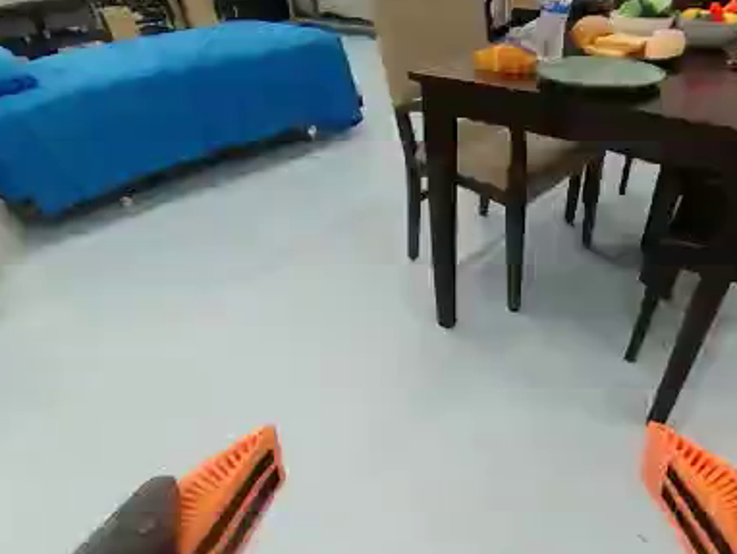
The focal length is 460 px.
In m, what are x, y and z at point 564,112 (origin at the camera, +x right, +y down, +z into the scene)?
(0.362, -0.305, 0.848)

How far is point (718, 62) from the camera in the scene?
39.25 inches

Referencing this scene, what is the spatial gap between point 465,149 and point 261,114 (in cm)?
149.2

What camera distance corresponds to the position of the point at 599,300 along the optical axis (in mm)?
1442

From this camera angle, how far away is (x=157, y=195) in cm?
255.1

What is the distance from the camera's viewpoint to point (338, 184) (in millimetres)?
2462

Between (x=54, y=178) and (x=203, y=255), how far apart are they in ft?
2.335

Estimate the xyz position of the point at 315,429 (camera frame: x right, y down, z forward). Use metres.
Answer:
(-0.135, 0.390, 1.186)

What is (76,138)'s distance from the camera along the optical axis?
2185 mm

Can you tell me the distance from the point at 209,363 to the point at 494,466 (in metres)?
0.897

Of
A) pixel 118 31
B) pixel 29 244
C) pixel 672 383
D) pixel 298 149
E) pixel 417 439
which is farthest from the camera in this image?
pixel 118 31

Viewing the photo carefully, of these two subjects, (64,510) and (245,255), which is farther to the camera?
(245,255)

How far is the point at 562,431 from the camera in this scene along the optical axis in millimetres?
1050

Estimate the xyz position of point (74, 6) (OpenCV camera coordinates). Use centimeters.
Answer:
(-286.5, -265.3, 559.3)

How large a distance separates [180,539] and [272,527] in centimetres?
99.6

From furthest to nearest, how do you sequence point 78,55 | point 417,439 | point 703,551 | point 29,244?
point 78,55 > point 29,244 > point 417,439 > point 703,551

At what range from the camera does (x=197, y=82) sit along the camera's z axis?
2364mm

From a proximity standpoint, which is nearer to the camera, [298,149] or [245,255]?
[245,255]

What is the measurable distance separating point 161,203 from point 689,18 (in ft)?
7.352

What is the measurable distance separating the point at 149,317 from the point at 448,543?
1.255 metres

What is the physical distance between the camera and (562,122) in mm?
858

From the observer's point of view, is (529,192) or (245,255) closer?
(529,192)

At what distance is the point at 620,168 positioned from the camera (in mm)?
2257
